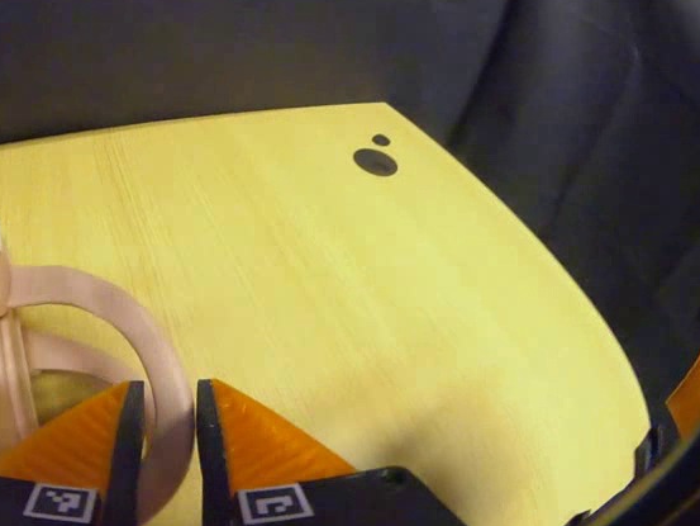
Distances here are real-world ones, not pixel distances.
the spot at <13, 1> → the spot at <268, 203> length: 31.6 cm
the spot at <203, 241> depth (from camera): 34.9 cm
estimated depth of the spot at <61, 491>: 5.7 cm
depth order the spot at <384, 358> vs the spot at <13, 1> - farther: the spot at <384, 358>
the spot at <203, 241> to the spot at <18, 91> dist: 23.1 cm
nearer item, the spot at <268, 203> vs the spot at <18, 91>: the spot at <18, 91>
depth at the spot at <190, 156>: 38.2 cm
